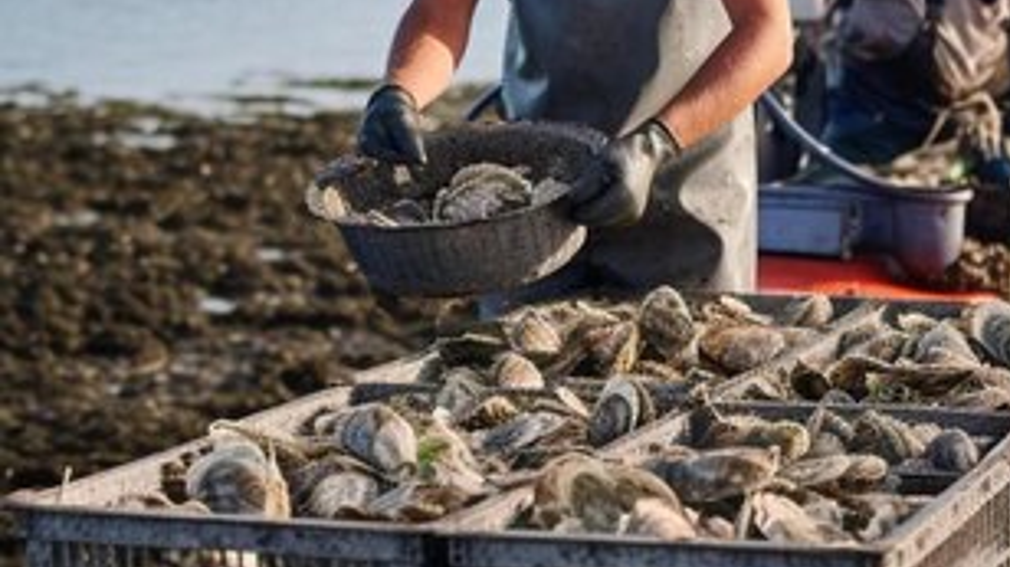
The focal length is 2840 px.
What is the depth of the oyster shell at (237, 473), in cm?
385.7
